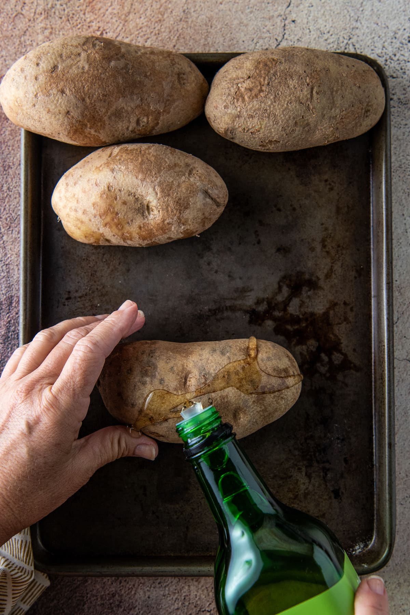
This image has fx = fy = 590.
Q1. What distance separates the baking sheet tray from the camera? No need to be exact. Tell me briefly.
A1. The z-distance from the camera to the baking sheet tray is 39 cm.

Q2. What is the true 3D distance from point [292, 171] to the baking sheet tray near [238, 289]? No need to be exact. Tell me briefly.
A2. From point [292, 171] to the baking sheet tray near [238, 289] it is 9 cm.

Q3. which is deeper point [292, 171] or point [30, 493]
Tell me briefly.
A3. Of point [292, 171] and point [30, 493], the one sitting further away is point [292, 171].

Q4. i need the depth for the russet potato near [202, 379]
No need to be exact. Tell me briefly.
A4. From the viewpoint of this photo, the russet potato near [202, 379] is 35 cm away.

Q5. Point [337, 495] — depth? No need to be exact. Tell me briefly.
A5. Point [337, 495] lies at roughly 39 cm from the camera.

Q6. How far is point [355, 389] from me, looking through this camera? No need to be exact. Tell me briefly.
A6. The depth of point [355, 389] is 39 cm.

